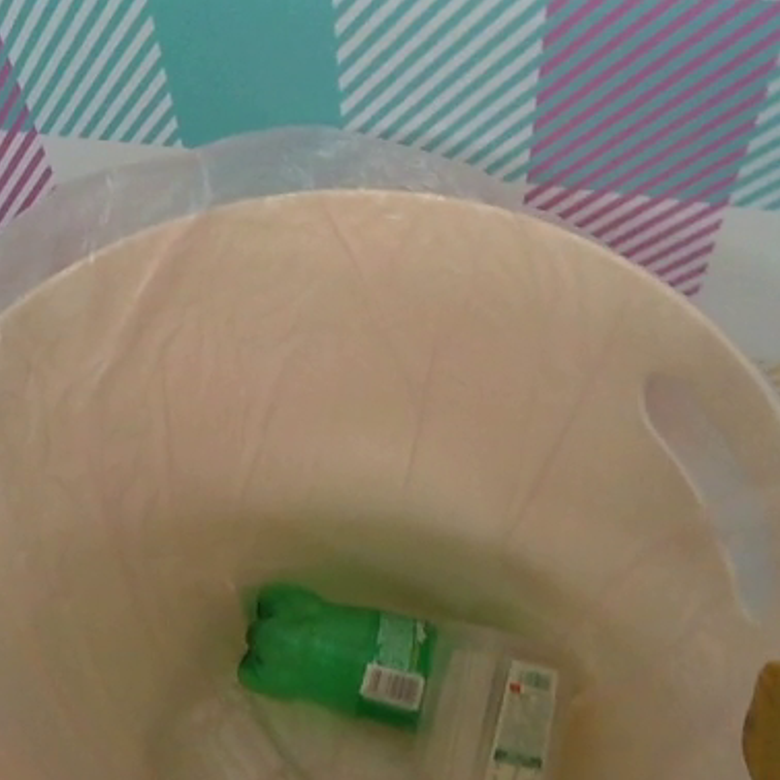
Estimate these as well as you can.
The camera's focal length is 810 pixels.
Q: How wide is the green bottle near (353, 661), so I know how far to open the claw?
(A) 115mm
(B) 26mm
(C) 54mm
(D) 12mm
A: C
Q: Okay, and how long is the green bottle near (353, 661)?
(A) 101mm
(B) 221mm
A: A
